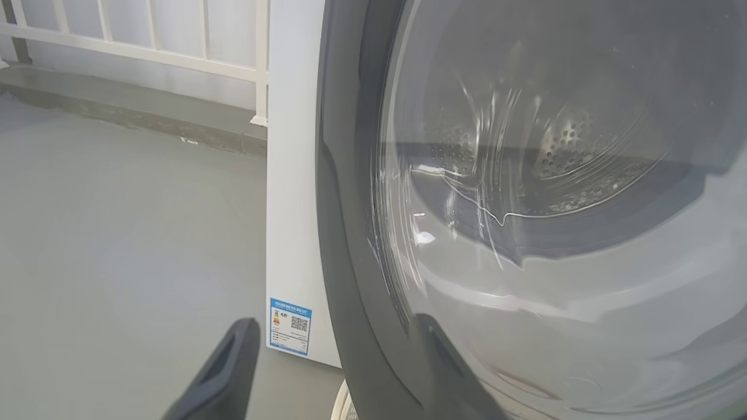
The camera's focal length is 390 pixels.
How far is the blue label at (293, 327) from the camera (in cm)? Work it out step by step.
Physical size ~ 6.4 cm
Endpoints: (270, 325), (310, 329)
Apparent size = sqrt((310 - 270)**2 + (329 - 325)**2) = 40 px
Depth = focal length * physical size / apparent size = 390 * 6.4 / 40 = 62.4 cm
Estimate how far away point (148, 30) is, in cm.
109.9
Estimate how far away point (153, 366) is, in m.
0.59
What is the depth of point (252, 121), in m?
1.16
